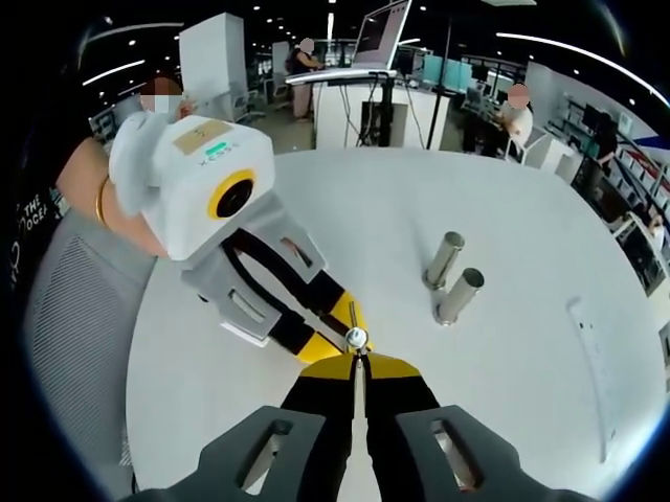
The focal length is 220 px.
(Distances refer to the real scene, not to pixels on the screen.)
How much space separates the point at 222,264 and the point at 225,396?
12.2 cm

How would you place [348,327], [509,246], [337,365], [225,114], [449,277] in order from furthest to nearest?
[225,114] → [509,246] → [449,277] → [348,327] → [337,365]

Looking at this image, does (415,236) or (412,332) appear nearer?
(412,332)

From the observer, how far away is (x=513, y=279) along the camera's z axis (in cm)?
22.5

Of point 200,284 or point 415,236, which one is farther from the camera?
point 415,236

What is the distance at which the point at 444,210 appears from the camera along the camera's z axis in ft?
1.007

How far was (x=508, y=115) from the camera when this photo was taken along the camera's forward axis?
148.9 cm

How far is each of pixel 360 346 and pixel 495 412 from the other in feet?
0.500

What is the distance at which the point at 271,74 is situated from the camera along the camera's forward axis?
3085mm

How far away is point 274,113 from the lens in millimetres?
3502

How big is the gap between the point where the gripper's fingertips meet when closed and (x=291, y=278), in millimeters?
64

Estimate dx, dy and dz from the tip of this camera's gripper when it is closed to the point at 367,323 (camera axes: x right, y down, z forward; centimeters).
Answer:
(1.3, 0.0, 6.8)

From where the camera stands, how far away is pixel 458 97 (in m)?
3.117

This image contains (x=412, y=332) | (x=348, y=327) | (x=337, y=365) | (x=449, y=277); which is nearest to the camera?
(x=337, y=365)

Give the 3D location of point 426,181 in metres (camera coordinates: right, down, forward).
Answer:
(0.137, -0.131, 0.361)

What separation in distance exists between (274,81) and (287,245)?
4.802m

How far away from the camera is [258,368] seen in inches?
6.32

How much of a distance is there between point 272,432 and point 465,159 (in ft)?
1.924

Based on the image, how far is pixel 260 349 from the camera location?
17.2 cm

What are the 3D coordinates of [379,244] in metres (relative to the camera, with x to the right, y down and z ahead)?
(0.036, -0.013, 0.258)

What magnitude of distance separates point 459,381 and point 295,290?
158 millimetres

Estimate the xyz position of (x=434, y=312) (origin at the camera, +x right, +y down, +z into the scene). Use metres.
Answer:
(0.084, 0.055, 0.200)

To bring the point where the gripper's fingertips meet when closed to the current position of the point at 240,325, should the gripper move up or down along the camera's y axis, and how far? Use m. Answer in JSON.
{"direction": "up", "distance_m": 0.022}

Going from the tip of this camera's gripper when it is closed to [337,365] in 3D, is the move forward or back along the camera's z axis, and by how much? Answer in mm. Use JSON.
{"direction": "back", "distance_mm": 29}

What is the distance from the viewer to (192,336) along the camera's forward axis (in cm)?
17.2

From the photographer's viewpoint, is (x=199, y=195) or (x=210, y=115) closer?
(x=199, y=195)

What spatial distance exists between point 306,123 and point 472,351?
349.9 cm
